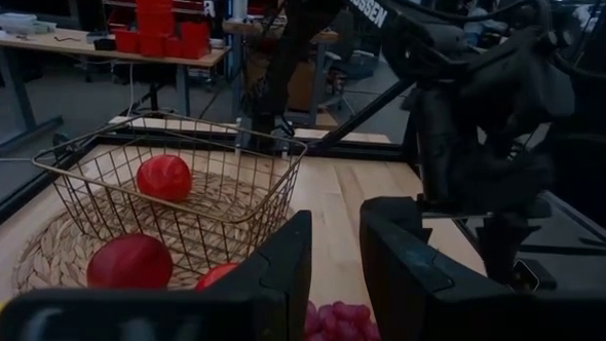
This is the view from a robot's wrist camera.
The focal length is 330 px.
the depth at pixel (41, 103)? Answer in a sentence.

Measured from the camera, pixel (41, 103) is 3085 millimeters away.

How far into the scene is pixel (527, 36), counting from the camera? Answer in a sentence.

From where the picture was taken, pixel (527, 36) is about 270 millimeters away.

Estimate the true distance between pixel (297, 0) and pixel (41, 103). Answer in a sentence.

Pixel (41, 103) lies at a distance from pixel (297, 0) of about 3544 millimeters.

how far between pixel (497, 76) and pixel (266, 81)
Tell me briefly.

Straight-line distance, pixel (497, 76) to pixel (266, 81): 479 millimeters.

